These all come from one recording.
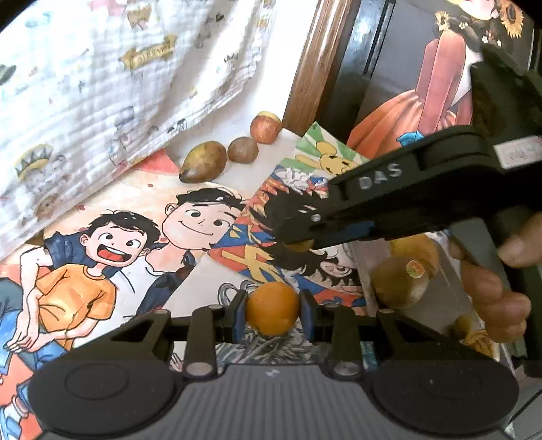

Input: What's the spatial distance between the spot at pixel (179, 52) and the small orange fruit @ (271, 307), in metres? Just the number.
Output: 0.260
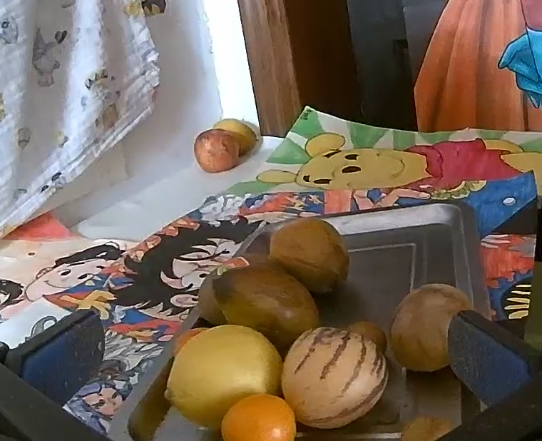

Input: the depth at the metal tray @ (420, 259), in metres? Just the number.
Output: 0.395
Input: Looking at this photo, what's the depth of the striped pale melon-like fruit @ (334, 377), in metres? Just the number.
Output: 0.240
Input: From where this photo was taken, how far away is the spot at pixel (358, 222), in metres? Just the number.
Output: 0.466
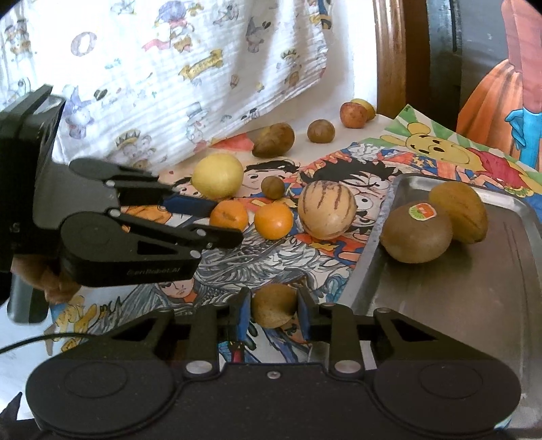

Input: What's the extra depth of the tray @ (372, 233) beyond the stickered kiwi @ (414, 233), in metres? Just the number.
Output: 0.045
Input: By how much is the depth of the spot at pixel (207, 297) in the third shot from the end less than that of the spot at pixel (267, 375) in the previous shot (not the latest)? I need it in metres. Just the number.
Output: 0.078
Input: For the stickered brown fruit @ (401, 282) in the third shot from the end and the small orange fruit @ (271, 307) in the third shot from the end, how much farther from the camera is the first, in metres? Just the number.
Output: 0.077
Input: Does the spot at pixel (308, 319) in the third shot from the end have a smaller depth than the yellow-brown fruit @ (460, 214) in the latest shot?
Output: yep
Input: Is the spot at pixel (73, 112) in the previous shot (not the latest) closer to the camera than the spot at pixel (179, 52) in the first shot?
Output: nope
